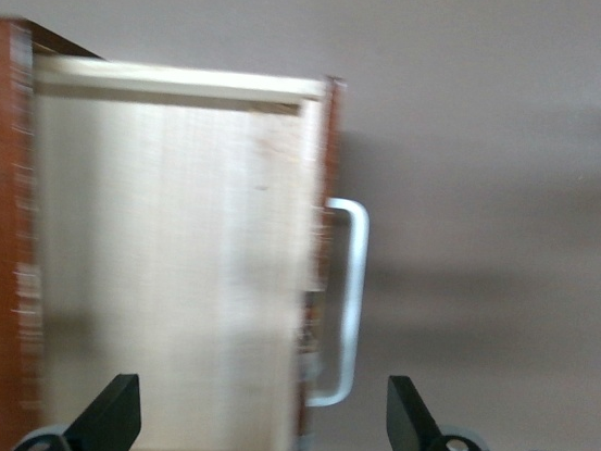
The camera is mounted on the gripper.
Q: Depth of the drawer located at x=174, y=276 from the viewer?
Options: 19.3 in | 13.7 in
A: 13.7 in
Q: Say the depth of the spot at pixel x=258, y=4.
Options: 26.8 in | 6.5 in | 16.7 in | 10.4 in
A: 16.7 in
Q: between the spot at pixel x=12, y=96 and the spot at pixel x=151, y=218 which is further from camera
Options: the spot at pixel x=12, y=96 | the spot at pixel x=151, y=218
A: the spot at pixel x=151, y=218
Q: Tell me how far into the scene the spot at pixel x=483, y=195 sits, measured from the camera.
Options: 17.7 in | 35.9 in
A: 17.7 in
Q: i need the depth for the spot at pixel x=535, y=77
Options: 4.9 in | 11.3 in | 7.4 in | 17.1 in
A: 17.1 in
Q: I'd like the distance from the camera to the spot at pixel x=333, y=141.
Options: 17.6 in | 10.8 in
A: 10.8 in
